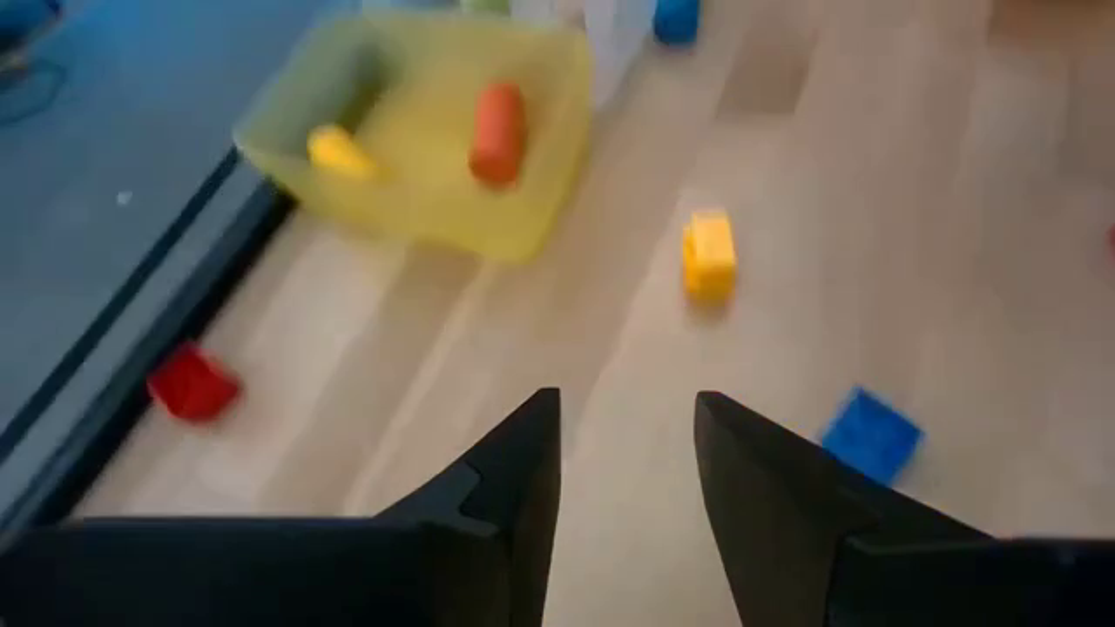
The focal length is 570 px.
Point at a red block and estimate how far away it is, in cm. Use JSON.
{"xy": [192, 385], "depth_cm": 30.6}
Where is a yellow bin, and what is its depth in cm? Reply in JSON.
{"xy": [389, 70], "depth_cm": 39.3}
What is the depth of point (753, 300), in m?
0.30
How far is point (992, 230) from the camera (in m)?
0.29
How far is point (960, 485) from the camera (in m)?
0.24
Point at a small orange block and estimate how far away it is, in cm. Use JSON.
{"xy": [706, 235], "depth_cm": 28.3}
